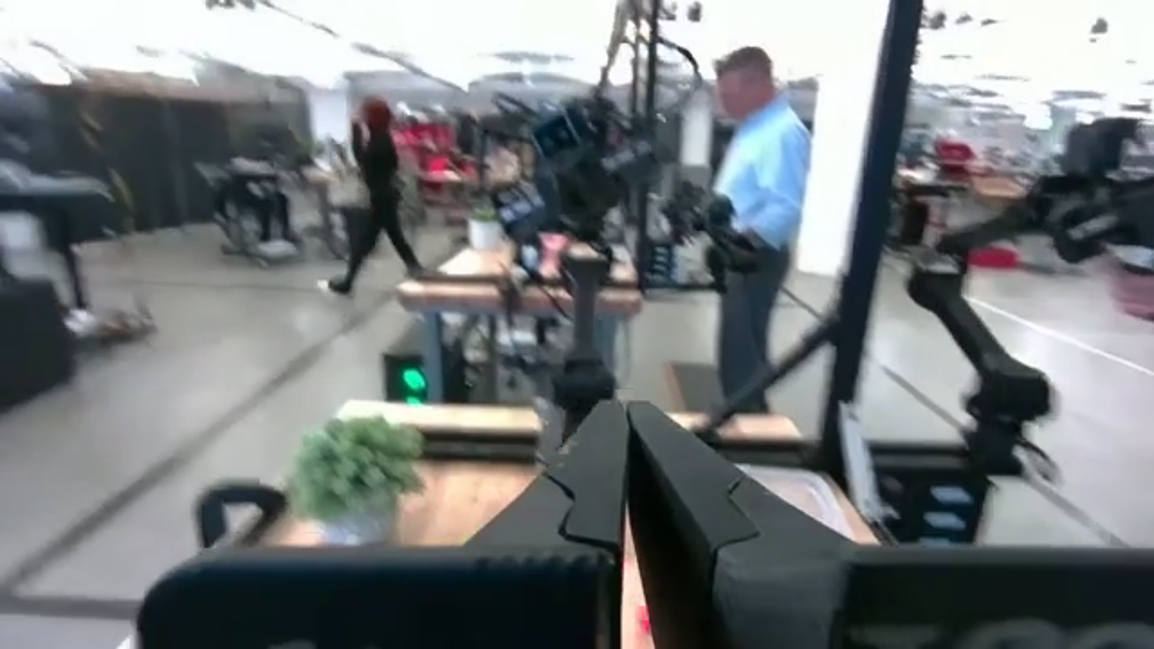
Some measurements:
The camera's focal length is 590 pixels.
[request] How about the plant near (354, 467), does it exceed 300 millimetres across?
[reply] No.
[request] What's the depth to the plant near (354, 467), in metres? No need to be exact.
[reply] 0.60 metres.
